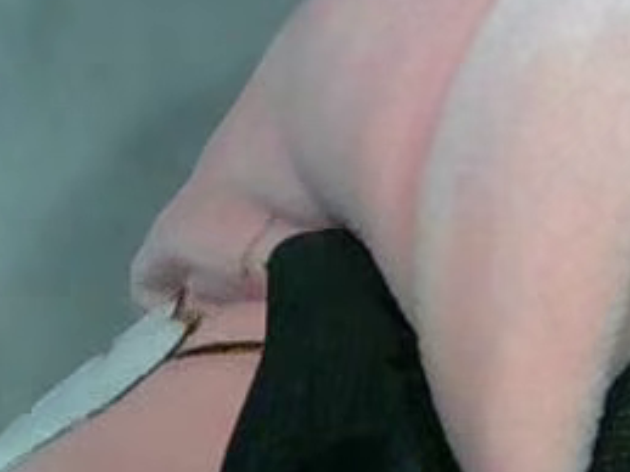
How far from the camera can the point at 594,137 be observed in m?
0.062

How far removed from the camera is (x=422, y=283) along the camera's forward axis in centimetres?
6.5

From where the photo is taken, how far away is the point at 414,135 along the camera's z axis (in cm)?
7.0

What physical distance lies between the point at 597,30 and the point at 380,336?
0.085 ft

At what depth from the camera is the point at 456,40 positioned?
0.072m

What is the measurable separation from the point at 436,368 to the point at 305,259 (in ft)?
0.054

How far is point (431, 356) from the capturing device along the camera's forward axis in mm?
64

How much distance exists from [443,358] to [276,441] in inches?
0.46

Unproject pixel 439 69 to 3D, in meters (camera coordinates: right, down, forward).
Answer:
(0.009, -0.012, 0.072)

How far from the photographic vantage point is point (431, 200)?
0.066 metres

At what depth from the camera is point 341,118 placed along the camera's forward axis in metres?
0.081

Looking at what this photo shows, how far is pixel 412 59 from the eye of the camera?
0.075 metres

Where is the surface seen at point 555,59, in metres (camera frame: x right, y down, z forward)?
(0.016, -0.012, 0.065)

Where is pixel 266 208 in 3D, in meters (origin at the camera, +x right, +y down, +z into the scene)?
(-0.005, -0.003, 0.108)

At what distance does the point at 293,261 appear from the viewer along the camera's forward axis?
3.00 inches
